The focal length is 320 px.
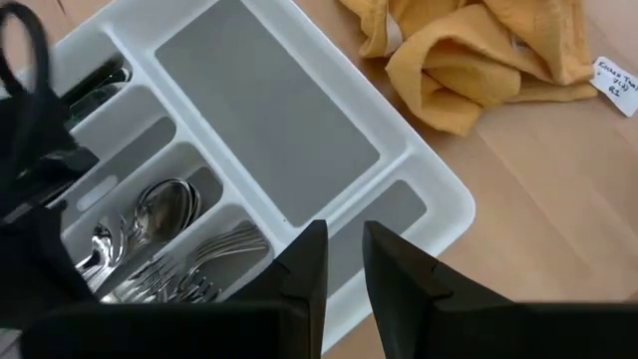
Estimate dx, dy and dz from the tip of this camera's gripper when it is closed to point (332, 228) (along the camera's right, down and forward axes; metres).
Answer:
(0.003, 0.021, 0.152)

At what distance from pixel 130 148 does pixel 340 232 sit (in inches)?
7.82

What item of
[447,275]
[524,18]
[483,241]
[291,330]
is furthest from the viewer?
[483,241]

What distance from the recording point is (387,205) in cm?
26.9

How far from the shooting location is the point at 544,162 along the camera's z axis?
0.272 metres

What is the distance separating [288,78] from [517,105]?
20.1 centimetres

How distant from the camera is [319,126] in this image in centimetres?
28.1

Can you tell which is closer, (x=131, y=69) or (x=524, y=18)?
(x=524, y=18)

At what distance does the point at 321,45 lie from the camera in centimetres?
24.7

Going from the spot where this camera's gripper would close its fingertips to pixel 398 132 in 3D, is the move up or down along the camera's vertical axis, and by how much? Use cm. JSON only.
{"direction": "up", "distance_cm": 5.3}

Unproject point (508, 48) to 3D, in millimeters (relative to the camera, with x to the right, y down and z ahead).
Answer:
(143, -97, 239)

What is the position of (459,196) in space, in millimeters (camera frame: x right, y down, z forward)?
(100, 12, 226)

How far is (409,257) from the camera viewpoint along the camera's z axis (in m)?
0.076

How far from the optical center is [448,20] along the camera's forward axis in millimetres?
217

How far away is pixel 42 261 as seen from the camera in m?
0.178

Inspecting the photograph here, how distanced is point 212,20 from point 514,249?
1.089 ft

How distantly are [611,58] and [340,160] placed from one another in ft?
0.834

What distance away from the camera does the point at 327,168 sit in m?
0.275

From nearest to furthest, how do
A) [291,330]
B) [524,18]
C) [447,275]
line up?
[291,330], [447,275], [524,18]

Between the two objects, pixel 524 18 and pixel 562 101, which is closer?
pixel 524 18

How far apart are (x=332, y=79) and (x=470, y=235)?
0.564ft

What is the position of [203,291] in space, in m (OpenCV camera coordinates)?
(-0.084, 0.084, 0.245)

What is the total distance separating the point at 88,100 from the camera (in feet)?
0.901

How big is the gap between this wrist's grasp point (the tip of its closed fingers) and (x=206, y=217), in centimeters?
15.4

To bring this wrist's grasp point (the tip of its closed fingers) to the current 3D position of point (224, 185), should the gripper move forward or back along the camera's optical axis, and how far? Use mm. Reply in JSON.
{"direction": "forward", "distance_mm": 127}

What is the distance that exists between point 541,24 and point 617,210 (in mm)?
166

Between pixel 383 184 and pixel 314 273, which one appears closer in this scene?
pixel 314 273
